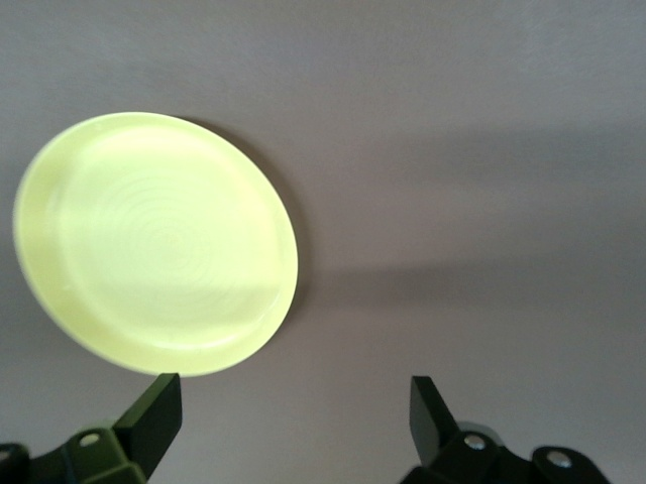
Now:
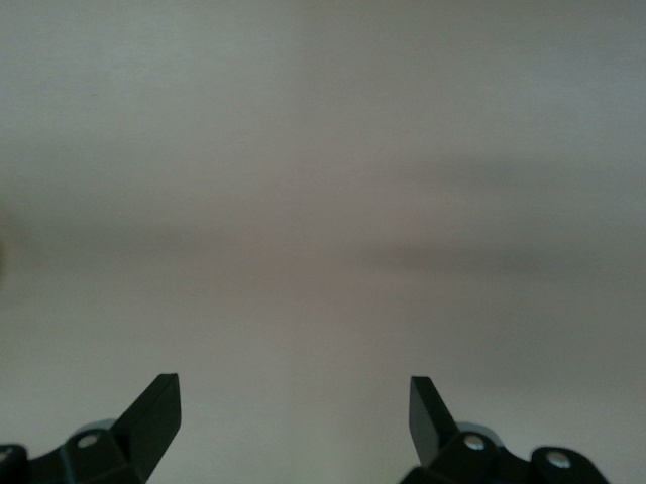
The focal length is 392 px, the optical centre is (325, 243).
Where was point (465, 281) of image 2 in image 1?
[381, 340]
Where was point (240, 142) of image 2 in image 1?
out of view
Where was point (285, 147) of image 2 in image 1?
[34, 153]
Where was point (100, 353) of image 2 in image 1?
out of view
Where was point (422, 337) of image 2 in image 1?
[331, 426]
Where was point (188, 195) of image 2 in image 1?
out of view
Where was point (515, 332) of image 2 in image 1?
[476, 409]
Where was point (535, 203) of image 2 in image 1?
[476, 203]
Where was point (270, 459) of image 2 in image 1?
out of view
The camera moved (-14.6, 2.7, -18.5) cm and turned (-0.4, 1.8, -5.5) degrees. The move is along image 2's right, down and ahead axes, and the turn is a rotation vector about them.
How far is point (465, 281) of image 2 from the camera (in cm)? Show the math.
Same point in image 1: (381, 340)
Lens distortion: small
Corrected for the turn = (381, 340) rotated by (0.4, -1.8, 5.5) degrees = (359, 341)
Disparity in x = 359 - 465 = -106 px
Pixels from centre = 359 - 325 = 34 px
Depth = (focal length * move right - pixels from centre * move ahead) / disparity = (392 * (-14.6) - 34 * (-18.5)) / (-106) = (-5723.2 - (-629)) / (-106) = -5094.2 / (-106) = 48.1 cm
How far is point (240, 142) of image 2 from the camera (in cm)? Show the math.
Same point in image 1: out of view, so can't triangulate
Depth by eye ~ 43.0 cm
